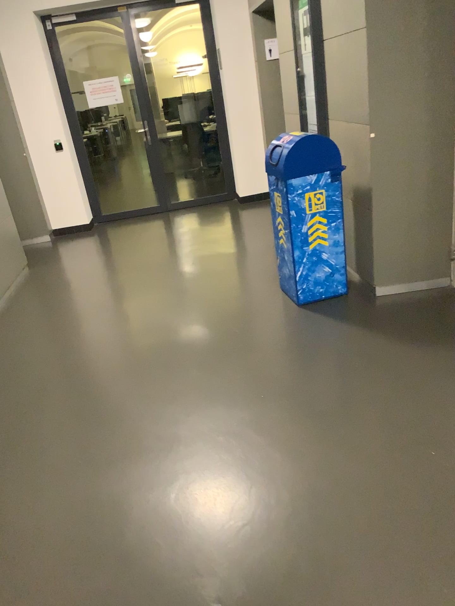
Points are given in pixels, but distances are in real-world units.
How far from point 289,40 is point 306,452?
3541mm

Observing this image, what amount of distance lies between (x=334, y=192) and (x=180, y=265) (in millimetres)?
1713

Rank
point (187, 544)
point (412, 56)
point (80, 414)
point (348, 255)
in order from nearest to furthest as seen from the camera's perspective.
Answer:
point (187, 544)
point (80, 414)
point (412, 56)
point (348, 255)

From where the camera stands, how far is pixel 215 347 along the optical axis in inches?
117

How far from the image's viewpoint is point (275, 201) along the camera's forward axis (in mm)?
3332

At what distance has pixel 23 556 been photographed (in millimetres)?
1784

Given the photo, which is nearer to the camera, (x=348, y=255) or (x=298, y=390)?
(x=298, y=390)

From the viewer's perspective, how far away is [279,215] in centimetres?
331

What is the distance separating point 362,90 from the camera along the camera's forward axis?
2832 mm

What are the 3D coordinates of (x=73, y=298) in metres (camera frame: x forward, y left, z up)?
(4.12, 1.26, -0.02)

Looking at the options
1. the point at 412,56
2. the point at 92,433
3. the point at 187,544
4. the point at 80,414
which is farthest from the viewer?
the point at 412,56

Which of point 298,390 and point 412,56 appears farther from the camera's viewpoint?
point 412,56

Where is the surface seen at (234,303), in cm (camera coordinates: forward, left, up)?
(355, -6, -5)

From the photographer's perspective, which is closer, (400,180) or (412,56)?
(412,56)

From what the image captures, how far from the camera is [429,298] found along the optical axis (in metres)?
3.22

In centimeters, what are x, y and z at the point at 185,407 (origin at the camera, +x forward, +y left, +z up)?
(248, 21, -55)

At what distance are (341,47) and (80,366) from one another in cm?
247

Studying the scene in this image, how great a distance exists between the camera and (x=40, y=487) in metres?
2.10

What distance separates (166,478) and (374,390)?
41.3 inches

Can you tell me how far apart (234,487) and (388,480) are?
58 cm

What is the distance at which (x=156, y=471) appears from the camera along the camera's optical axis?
208 centimetres

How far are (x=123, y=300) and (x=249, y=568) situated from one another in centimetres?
259

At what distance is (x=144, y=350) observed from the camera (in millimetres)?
3080
